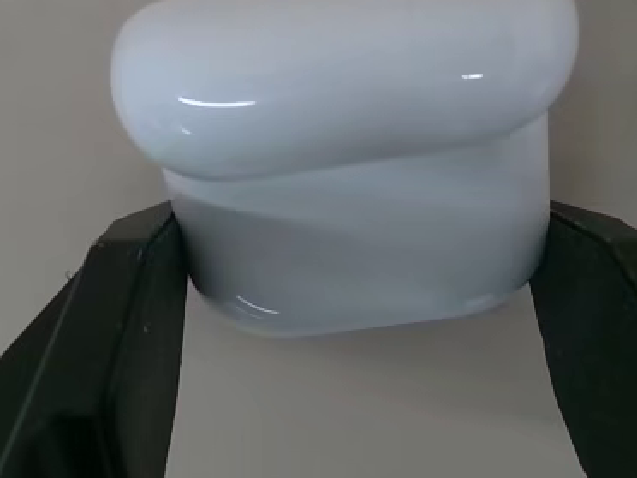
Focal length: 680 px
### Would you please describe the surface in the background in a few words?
A plain, greyish surface

### Judge whether the white case at x=351, y=141 lies more than 6 inches away from the camera. True or false?
False.

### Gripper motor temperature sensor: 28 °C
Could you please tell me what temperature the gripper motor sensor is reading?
The gripper motor temperature sensor is reading 28 °C.

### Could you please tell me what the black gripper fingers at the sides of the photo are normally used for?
They are normally used for grasping and holding objects.

### Which of pixel x=517, y=254 or pixel x=346, y=41 is the shorter distance from the camera?
Pixel x=346, y=41.

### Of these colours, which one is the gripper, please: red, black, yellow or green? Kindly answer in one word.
Black

### Could you check if pixel x=255, y=261 is closer to the camera than 6 inches? True or false?
True.

